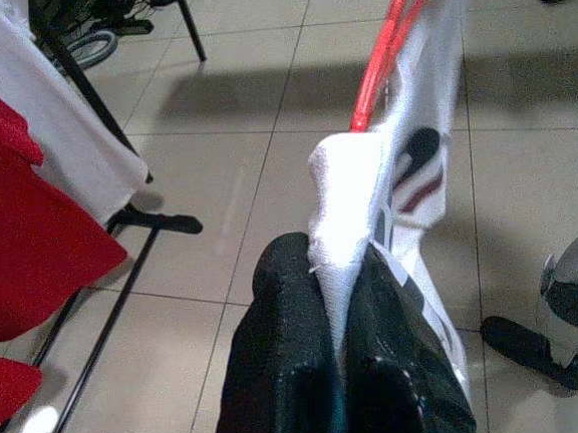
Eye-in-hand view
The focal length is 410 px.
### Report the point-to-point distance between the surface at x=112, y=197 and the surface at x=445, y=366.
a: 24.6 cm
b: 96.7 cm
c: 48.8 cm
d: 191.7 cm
b

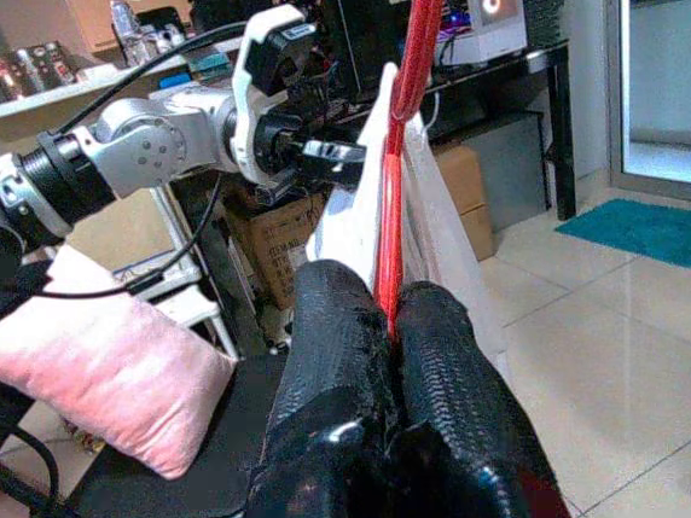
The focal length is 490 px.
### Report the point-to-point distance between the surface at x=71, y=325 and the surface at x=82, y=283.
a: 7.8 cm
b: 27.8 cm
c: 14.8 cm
a

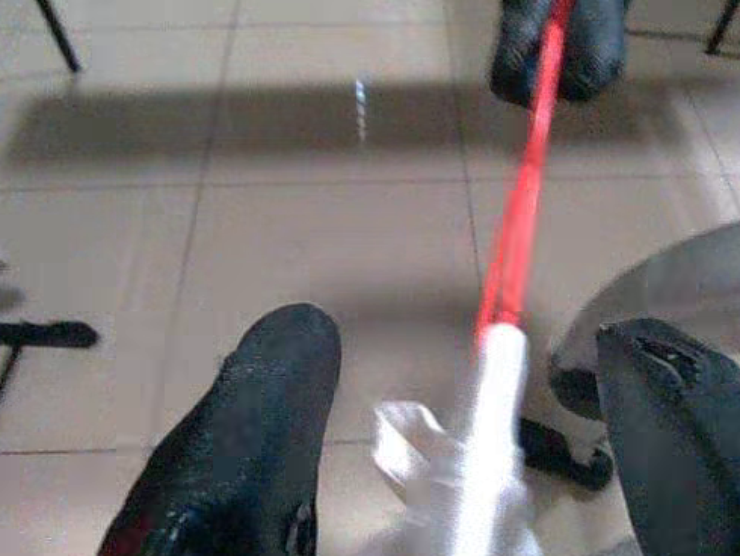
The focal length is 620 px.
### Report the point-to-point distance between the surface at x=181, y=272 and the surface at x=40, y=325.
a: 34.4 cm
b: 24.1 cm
b

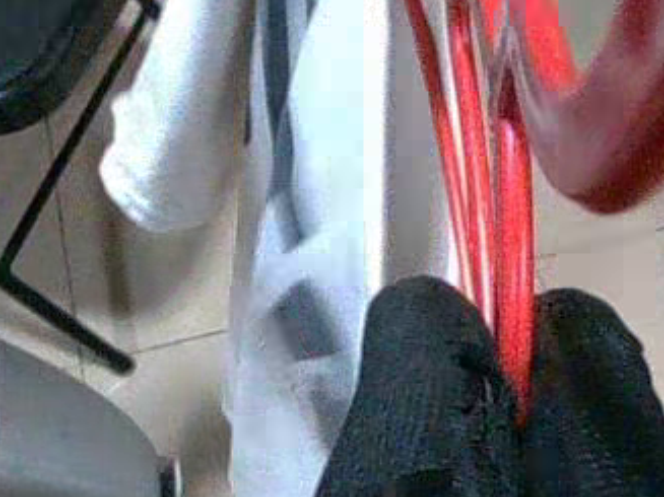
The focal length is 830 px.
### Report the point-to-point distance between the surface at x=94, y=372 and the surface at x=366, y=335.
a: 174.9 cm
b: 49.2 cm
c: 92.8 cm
c

